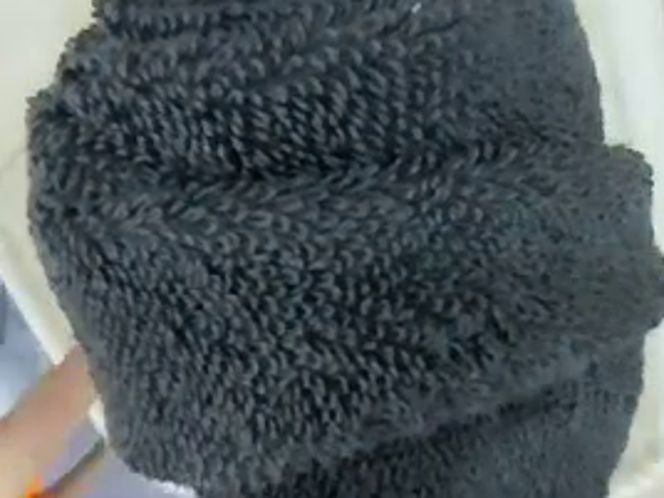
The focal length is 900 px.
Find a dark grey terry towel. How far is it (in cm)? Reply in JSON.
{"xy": [362, 281], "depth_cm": 8.4}
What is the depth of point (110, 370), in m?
0.088
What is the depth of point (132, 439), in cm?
9.0
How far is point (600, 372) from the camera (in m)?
0.095
